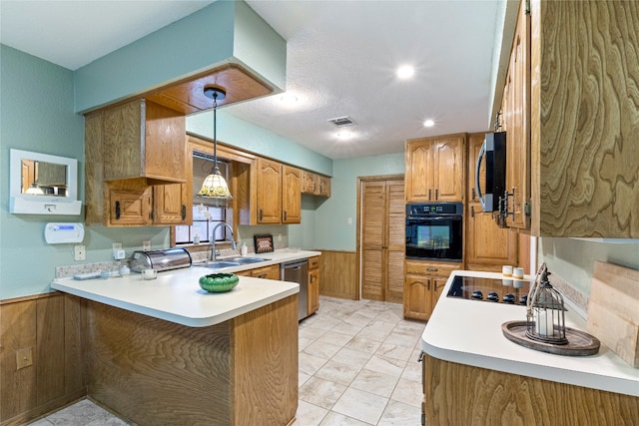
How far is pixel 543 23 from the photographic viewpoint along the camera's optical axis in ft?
2.36

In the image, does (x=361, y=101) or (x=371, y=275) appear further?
(x=371, y=275)

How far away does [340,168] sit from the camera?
17.3 ft

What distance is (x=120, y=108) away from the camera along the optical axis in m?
2.11

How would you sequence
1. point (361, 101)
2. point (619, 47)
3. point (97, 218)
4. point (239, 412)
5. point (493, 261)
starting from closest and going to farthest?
point (619, 47) → point (239, 412) → point (97, 218) → point (361, 101) → point (493, 261)

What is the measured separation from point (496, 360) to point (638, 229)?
1.72ft

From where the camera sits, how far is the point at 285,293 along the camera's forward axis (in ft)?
5.94

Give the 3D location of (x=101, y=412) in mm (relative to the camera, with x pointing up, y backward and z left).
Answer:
(-1393, -2047, 1522)

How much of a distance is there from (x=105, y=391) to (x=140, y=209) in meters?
1.35

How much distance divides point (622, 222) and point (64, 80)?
3202 millimetres

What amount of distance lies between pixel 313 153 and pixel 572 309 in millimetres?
3791

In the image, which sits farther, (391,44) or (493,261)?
(493,261)

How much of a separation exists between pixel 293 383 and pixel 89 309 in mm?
1644

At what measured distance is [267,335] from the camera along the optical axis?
1.72m

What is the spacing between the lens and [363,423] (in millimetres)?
1934

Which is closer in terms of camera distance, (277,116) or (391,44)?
(391,44)

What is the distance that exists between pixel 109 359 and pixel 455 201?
3.77m

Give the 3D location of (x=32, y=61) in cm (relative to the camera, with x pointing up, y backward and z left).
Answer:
(105, -204, 199)

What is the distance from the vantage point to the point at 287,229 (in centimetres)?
464

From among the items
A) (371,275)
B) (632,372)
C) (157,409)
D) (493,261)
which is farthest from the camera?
(371,275)

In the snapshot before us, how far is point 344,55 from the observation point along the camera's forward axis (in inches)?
77.7

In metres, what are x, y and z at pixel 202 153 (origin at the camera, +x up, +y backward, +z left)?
(0.63, -3.07, 1.23)

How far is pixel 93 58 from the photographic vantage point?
6.86 ft
